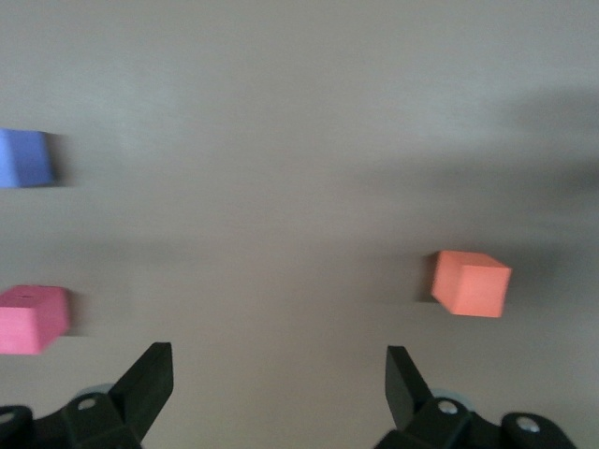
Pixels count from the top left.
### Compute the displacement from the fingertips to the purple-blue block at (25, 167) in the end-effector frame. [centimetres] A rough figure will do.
Left by 29 cm; up by 11 cm; forward by 23 cm

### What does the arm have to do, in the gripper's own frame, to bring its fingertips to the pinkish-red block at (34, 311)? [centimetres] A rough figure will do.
Left by 29 cm; down by 5 cm; forward by 24 cm

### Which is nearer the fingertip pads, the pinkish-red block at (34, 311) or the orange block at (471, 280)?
The orange block

